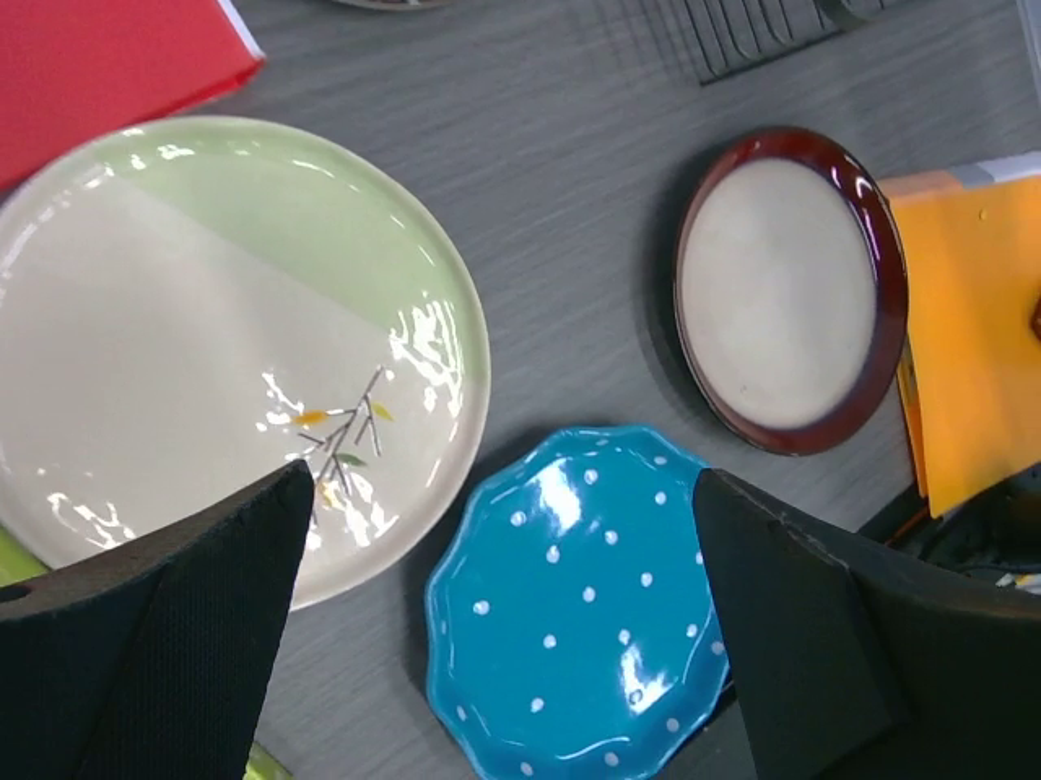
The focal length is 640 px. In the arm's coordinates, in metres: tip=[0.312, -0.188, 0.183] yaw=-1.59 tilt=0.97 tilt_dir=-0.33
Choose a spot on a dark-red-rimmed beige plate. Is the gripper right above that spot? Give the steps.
Dark-red-rimmed beige plate: at (789, 285)
Spot straight below the gripper: (366, 439)
Gap right in the image ≈ 0.266 m
Gap up in the image ≈ 0.094 m
Image right, in the arm's axes = (cos(yaw), sin(yaw)) = (cos(-1.59), sin(-1.59)) = (-0.019, -1.000)
Image up, in the arm's axes = (-sin(yaw), cos(yaw)) = (1.000, -0.019)
Move = gap right × image right + gap up × image up = 0.266 × (-0.019, -1.000) + 0.094 × (1.000, -0.019) = (0.089, -0.268) m
Target = tip + move = (0.312, -0.188) + (0.089, -0.268) = (0.401, -0.456) m
Distance to move = √(0.089² + (-0.268)²) = 0.282 m
Lined up (within 0.02 m)? 0.282 ≥ 0.02, so no
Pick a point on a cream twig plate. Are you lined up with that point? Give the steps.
Cream twig plate: at (196, 340)
Spot straight below the gripper: (366, 439)
Gap right in the image ≈ -0.072 m
Gap up in the image ≈ 0.043 m
Image right, in the arm's axes = (cos(yaw), sin(yaw)) = (cos(-1.59), sin(-1.59)) = (-0.019, -1.000)
Image up, in the arm's axes = (-sin(yaw), cos(yaw)) = (1.000, -0.019)
Move = gap right × image right + gap up × image up = -0.072 × (-0.019, -1.000) + 0.043 × (1.000, -0.019) = (0.044, 0.071) m
Target = tip + move = (0.312, -0.188) + (0.044, 0.071) = (0.356, -0.117) m
Distance to move = √(0.044² + 0.071²) = 0.084 m
Lined up (within 0.02 m)? 0.084 ≥ 0.02, so no
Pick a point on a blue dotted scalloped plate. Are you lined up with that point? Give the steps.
Blue dotted scalloped plate: at (579, 626)
Spot straight below the gripper: (366, 439)
Gap right in the image ≈ 0.114 m
Gap up in the image ≈ -0.102 m
Image right, in the arm's axes = (cos(yaw), sin(yaw)) = (cos(-1.59), sin(-1.59)) = (-0.019, -1.000)
Image up, in the arm's axes = (-sin(yaw), cos(yaw)) = (1.000, -0.019)
Move = gap right × image right + gap up × image up = 0.114 × (-0.019, -1.000) + (-0.102) × (1.000, -0.019) = (-0.104, -0.112) m
Target = tip + move = (0.312, -0.188) + (-0.104, -0.112) = (0.208, -0.300) m
Distance to move = √((-0.104)² + (-0.112)²) = 0.153 m
Lined up (within 0.02 m)? 0.153 ≥ 0.02, so no
